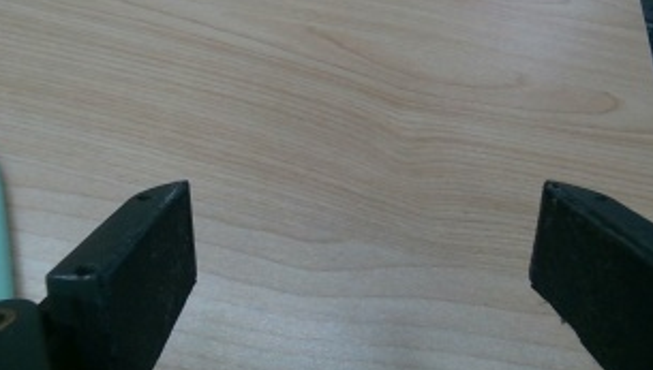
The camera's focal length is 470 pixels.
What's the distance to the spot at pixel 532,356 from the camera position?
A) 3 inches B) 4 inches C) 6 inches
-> C
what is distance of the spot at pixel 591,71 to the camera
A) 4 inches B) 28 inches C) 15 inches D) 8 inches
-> D
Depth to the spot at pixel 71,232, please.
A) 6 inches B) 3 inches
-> A
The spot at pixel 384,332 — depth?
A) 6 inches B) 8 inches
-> A
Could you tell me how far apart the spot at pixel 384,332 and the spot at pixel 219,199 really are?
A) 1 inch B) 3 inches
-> B
